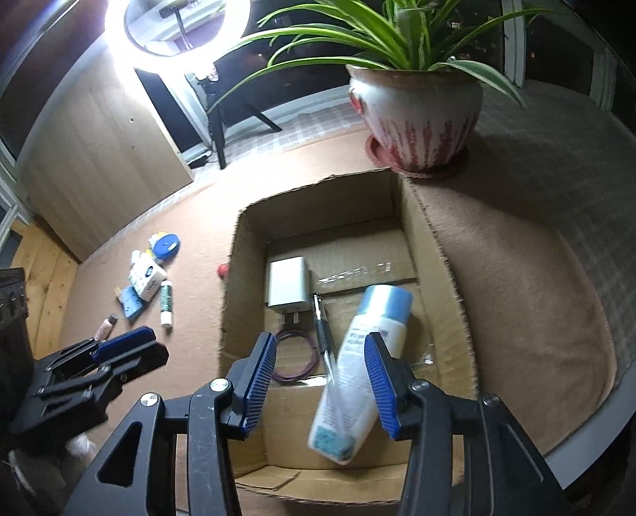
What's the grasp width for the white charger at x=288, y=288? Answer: 4.1 centimetres.
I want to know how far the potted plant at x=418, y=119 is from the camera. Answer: 18.9 centimetres.
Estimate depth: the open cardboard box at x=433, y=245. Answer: 16.8 centimetres.
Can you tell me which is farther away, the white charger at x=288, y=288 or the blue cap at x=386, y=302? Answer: The white charger.
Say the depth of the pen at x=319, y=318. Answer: 21.2 centimetres.
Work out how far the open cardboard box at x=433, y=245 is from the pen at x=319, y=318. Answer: 11.2 centimetres.
